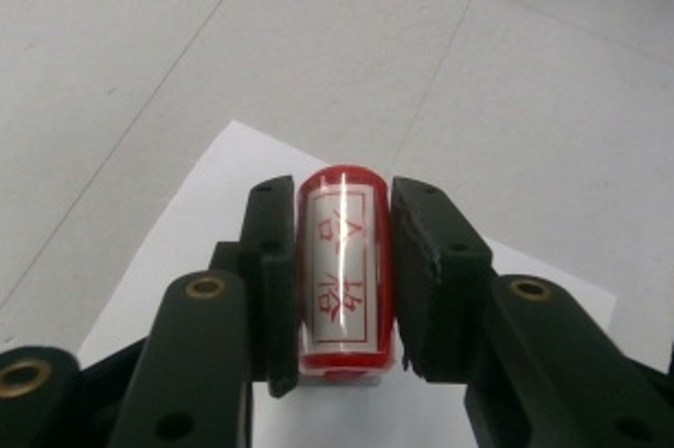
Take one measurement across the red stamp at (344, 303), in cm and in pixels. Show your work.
Actual size ≈ 4.8 cm
Edges: (343, 165), (346, 380)
Size in the image = √((346 - 343)² + (380 - 165)²) = 215 px
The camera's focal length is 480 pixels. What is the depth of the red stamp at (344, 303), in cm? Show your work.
Depth = focal length × actual size / size in the image = 480 × 4.8 / 215 = 10.7 cm
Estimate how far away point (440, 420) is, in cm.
14.4
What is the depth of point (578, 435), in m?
0.052
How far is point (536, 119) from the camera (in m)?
0.182
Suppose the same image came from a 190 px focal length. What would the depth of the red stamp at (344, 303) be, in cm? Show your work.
Depth = focal length × actual size / size in the image = 190 × 4.8 / 215 = 4.2 cm
